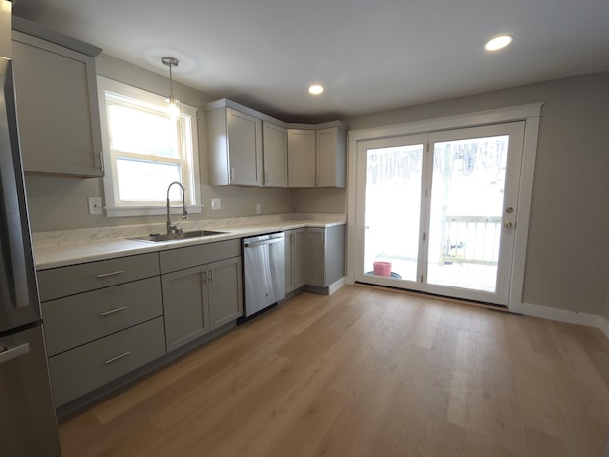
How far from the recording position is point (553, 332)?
2.34 metres

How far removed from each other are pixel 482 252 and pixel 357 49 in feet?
8.49

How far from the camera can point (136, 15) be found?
1607mm

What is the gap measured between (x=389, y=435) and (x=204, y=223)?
2.41 m

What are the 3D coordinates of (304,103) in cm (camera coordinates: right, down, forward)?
(0, -151, 311)

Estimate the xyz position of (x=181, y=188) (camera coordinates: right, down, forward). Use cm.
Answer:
(-122, -39, 254)

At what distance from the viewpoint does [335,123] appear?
11.0 feet

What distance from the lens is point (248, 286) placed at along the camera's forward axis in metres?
2.48

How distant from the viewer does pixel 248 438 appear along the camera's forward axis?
133 cm

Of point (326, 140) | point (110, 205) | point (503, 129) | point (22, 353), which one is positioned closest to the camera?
point (22, 353)

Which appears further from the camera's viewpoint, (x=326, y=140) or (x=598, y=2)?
(x=326, y=140)

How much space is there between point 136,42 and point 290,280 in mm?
2551

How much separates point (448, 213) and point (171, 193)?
3142mm

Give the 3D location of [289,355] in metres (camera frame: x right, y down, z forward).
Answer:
(-0.12, 1.02, 2.04)

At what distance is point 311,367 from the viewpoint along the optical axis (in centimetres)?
189

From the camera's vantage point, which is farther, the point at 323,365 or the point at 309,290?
the point at 309,290

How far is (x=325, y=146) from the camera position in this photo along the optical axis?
3451 millimetres

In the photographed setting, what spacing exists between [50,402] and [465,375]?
2.39 meters

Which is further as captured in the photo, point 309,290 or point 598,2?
point 309,290

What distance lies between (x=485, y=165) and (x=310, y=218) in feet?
7.56

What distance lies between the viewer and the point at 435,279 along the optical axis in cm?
325

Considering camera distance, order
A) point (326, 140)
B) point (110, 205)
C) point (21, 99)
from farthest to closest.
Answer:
point (326, 140)
point (110, 205)
point (21, 99)

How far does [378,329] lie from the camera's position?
243cm
